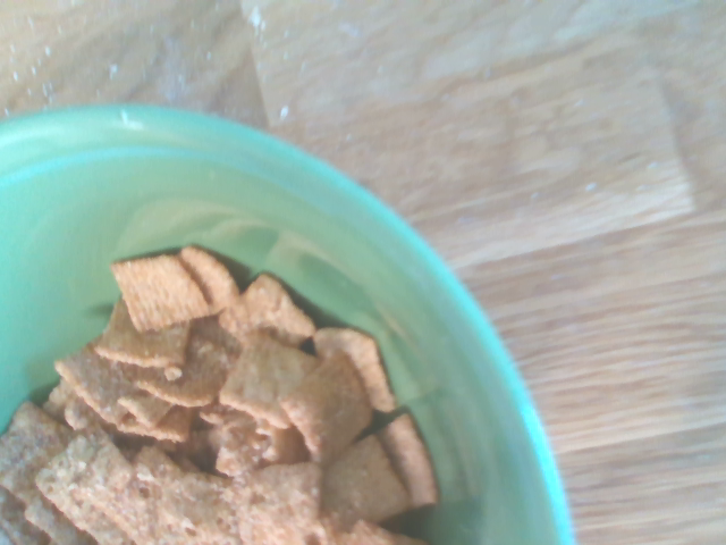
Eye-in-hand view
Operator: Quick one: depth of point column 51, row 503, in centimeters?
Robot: 16 cm
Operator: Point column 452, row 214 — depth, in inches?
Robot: 7 in
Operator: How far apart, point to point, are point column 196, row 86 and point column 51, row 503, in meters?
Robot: 0.11 m
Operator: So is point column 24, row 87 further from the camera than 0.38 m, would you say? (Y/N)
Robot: N
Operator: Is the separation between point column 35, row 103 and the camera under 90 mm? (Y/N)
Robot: N
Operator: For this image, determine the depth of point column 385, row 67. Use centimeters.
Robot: 18 cm
